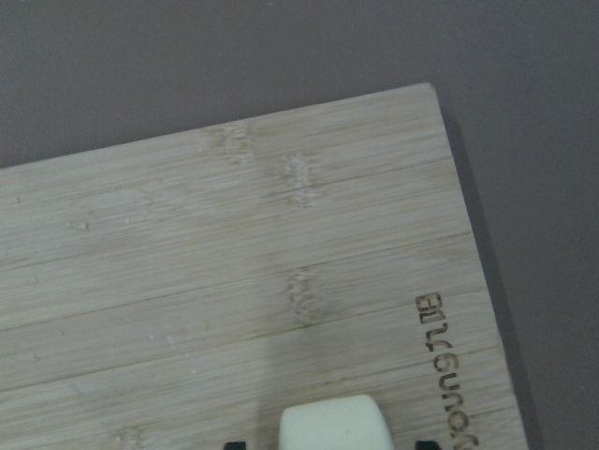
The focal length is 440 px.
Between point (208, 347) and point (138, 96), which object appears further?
point (138, 96)

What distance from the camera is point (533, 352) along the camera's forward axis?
17.9cm

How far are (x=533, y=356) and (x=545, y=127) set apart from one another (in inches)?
3.91

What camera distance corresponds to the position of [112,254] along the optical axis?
0.555ft

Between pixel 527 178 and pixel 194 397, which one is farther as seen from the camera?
pixel 527 178

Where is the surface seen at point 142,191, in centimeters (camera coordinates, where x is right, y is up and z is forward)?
(-6.2, 1.4, 17.3)

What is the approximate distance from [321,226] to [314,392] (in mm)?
63

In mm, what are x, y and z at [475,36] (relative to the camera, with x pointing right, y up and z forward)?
(80, 87, 198)

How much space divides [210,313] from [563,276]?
14.7 cm

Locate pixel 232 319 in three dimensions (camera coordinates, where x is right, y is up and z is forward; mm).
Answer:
(-26, -35, 166)

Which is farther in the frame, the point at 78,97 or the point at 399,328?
the point at 78,97

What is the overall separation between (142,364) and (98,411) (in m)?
0.02

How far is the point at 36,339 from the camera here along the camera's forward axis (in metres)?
0.17

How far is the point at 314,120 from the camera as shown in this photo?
17.7 cm

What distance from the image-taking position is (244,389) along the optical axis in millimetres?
163

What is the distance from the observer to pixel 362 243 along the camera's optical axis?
0.17 m

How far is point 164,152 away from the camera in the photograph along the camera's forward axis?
0.17 meters

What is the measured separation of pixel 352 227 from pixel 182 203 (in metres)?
0.07

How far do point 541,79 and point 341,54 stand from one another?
0.09m

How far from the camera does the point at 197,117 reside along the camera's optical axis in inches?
7.55

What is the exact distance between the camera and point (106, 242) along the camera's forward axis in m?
0.17
